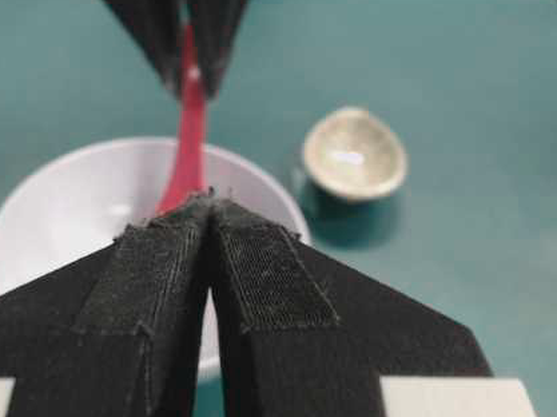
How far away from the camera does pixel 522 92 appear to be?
60.5 centimetres

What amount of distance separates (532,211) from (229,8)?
28.8cm

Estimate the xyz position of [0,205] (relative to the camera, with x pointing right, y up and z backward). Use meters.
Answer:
(-0.155, 0.002, -0.465)

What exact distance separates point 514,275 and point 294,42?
24.5cm

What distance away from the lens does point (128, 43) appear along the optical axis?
23.30 inches

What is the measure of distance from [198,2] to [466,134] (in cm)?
31.5

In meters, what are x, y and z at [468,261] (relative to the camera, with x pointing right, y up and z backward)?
(0.104, -0.029, -0.479)

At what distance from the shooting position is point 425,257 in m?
0.476

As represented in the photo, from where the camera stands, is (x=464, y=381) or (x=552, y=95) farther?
(x=552, y=95)

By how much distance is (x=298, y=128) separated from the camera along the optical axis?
0.547m

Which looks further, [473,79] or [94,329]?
[473,79]

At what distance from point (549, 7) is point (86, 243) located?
0.445 meters

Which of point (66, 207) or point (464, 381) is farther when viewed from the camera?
point (66, 207)

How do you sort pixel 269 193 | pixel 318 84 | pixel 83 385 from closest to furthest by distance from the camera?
1. pixel 83 385
2. pixel 269 193
3. pixel 318 84

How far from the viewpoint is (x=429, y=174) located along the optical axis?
0.530 meters

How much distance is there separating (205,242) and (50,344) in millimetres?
47

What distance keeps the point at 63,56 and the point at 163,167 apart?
0.569ft

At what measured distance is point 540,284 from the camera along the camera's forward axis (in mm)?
474

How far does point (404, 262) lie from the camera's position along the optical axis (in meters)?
0.471

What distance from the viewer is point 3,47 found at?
1.891 feet

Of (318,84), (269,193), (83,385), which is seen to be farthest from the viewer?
(318,84)

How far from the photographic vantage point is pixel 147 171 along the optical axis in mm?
450

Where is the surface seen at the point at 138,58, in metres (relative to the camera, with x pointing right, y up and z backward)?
(-0.097, 0.104, -0.581)
